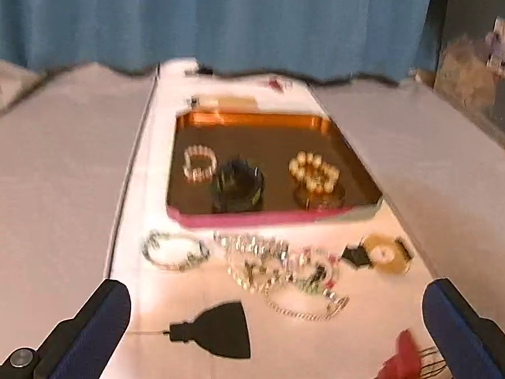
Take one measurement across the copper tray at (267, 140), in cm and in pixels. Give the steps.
True size ≈ 25.5 cm
Edges: (170, 169), (363, 165)
Size in the image = √((363 - 170)² + (169 - 165)²) = 193 px
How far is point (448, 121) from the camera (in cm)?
65.3
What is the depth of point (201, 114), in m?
0.55
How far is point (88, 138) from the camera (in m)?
0.47
